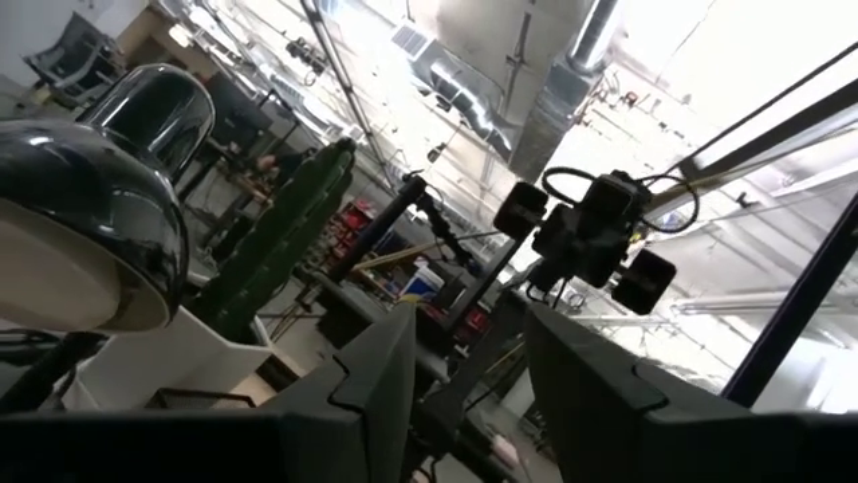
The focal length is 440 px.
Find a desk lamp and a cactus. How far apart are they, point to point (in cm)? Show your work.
Desk lamp: pixel (94, 235), depth ≈ 17.7 cm
Cactus: pixel (233, 295), depth ≈ 43.1 cm
Offset in the image plane ≈ 8.0 cm
Depth offset = 43.1 - 17.7 = 25.4 cm
Distance = √(offset in the image plane² + depth offset²) = √(8.0² + 25.4²) = 26.6 cm
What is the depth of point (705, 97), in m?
2.637
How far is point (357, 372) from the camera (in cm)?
6.8
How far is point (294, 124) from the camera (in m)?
4.952
